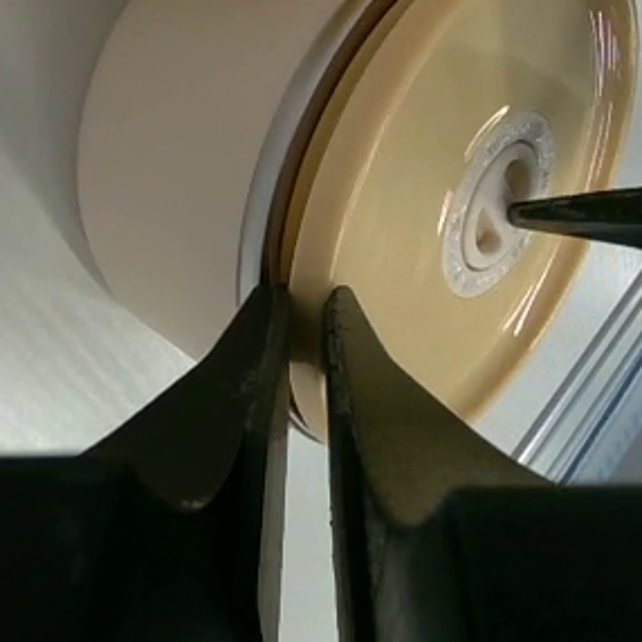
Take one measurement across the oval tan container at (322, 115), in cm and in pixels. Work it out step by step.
Real size: about 12.6 cm
Opposite edges: (79, 176), (609, 176)
Size in the image = 609 - 79 = 530 px
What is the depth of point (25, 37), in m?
0.17
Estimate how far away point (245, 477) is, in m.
0.07
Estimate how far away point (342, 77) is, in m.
0.15
